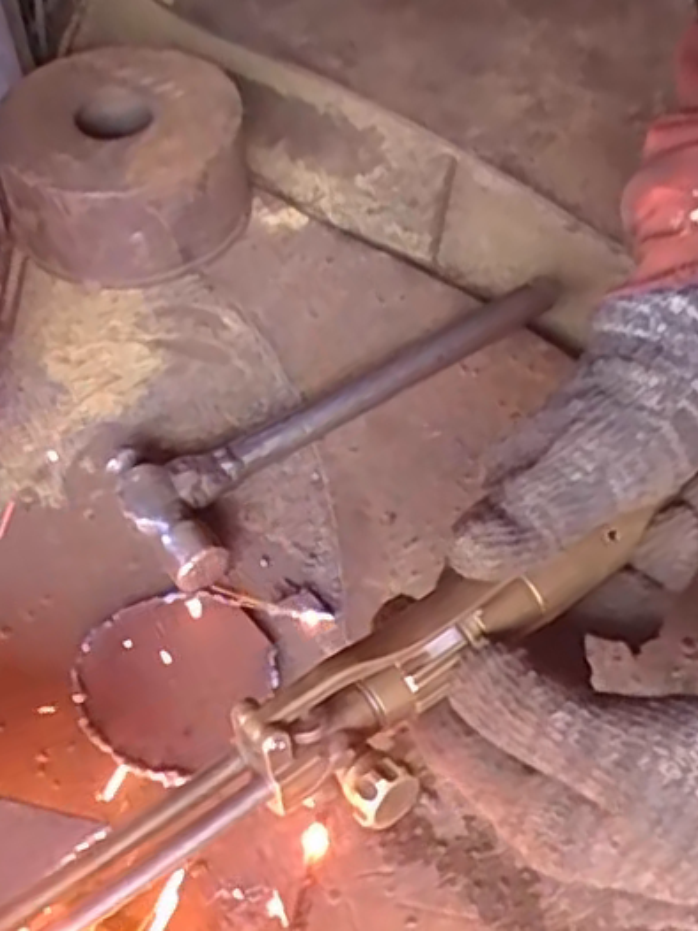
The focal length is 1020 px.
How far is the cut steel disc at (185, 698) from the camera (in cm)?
51.1
